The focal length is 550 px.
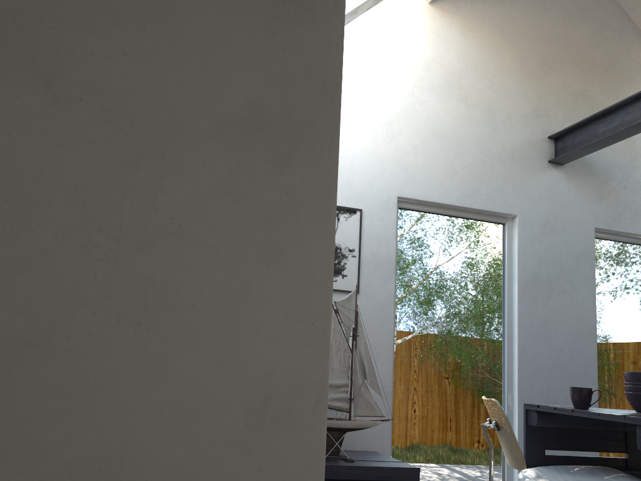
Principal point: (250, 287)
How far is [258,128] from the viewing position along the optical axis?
170 cm

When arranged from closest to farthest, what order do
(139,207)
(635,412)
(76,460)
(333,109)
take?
(76,460), (139,207), (333,109), (635,412)

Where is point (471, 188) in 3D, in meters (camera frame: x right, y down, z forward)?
(1.60, -0.72, 3.99)

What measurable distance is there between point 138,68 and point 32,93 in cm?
31

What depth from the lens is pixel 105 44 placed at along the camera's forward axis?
1.61 m

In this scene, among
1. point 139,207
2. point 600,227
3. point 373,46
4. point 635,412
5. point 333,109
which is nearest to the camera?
point 139,207

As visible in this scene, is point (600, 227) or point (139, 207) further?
point (600, 227)

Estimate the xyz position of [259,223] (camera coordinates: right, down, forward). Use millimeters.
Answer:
(22, -192, 1664)

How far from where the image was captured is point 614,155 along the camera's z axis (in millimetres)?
4348

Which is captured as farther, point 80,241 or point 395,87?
point 395,87

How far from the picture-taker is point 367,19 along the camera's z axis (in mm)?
3938

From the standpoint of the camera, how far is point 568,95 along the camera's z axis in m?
4.31

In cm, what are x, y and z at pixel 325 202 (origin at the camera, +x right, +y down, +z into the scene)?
(23, -27, 173)

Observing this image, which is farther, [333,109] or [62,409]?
[333,109]

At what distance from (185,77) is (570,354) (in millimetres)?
3648

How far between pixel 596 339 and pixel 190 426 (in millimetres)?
3754

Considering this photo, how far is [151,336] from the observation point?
5.07ft

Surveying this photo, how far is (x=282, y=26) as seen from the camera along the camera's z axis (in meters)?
1.76

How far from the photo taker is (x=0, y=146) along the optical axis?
151 cm

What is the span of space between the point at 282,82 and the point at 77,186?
2.36 ft

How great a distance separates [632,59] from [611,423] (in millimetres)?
3233

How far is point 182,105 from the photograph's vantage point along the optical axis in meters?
1.65

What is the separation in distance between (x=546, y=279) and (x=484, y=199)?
2.46ft
